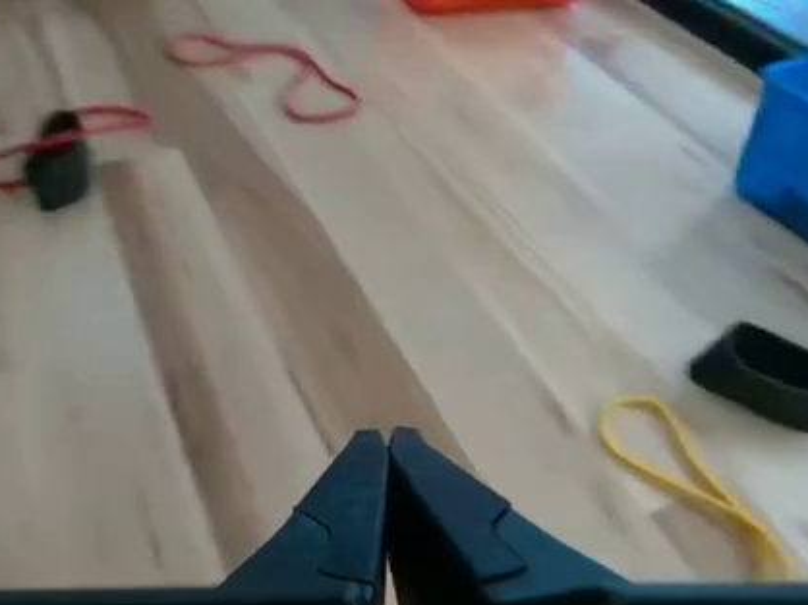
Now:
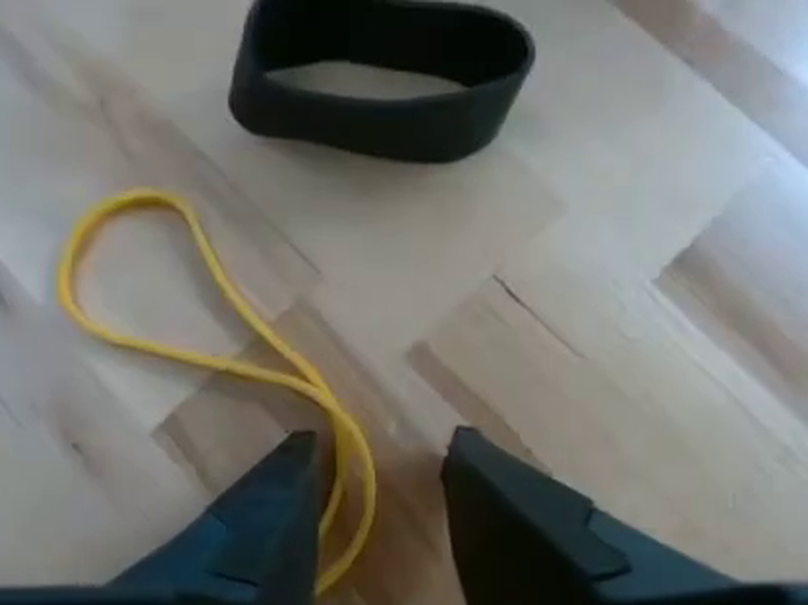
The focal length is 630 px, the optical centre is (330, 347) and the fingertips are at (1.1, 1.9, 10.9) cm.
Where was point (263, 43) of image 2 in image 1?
[730, 347]
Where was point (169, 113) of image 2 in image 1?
[652, 365]
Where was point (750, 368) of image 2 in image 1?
out of view
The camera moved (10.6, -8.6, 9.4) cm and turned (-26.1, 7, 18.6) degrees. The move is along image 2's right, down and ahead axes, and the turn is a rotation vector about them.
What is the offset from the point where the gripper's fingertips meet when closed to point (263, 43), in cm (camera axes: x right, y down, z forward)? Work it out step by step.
Same point in image 1: (730, 347)
Lens distortion: small
Corrected for the turn = (730, 347) rotated by (26.1, -7, -18.6) degrees = (611, -81)
Shift in x = 611 − 263 = 348 px
Pixels from centre = 611 − 330 = 281 px
Depth = (focal length × move right − pixels from centre × move ahead) ÷ shift = (630 × 10.6 − 281 × 9.4) ÷ 348 = (6678 − 2641.4) ÷ 348 = 4036.6 ÷ 348 = 11.6 cm
Right of the camera = (x − centre x) × depth ÷ focal length = (263 − 330) × 11.6 ÷ 630 = -1.2 cm
Down from the camera = (y − centre y) × depth ÷ focal length = (43 − 347) × 11.6 ÷ 630 = -5.6 cm
From the fingertips = (right, down, depth) − fingertips = (-1.2, -5.6, 11.6) − (1.1, 1.9, 10.9) = (-2.3, -7.5, 0.7) cm
Would the fingertips close on that exact spot? no
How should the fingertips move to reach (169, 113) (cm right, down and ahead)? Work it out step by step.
Same point in image 1: (652, 365)
Lens distortion: small
Corrected for the turn = (652, 365) rotated by (26.1, -7, -18.6) degrees = (535, -32)
Shift in x = 535 − 169 = 366 px
Pixels from centre = 535 − 330 = 205 px
Depth = (focal length × move right − pixels from centre × move ahead) ÷ shift = (630 × 10.6 − 205 × 9.4) ÷ 366 = (6678 − 1927) ÷ 366 = 4751 ÷ 366 = 13.0 cm
Right of the camera = (x − centre x) × depth ÷ focal length = (169 − 330) × 13.0 ÷ 630 = -3.3 cm
Down from the camera = (y − centre y) × depth ÷ focal length = (113 − 347) × 13.0 ÷ 630 = -4.8 cm
From the fingertips = (right, down, depth) − fingertips = (-3.3, -4.8, 13.0) − (1.1, 1.9, 10.9) = (-4.4, -6.7, 2.1) cm
Would the fingertips close on that exact spot? no
